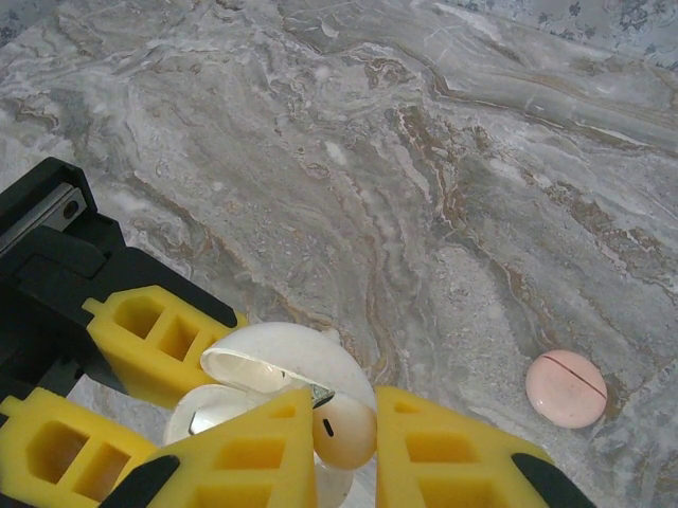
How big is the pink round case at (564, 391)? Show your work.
Real span ≈ 4.8 cm
Endpoints: (542, 414), (592, 364)
Span in the image = √((592 - 542)² + (414 - 364)²) = 71 px
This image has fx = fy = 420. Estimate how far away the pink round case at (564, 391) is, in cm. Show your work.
Depth = focal length × real span / span in the image = 420 × 4.8 / 71 = 28.4 cm
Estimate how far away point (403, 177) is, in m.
0.372
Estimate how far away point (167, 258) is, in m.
0.347
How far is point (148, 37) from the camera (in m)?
0.478
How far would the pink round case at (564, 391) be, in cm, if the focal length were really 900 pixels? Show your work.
Depth = focal length × real span / span in the image = 900 × 4.8 / 71 = 60.8 cm
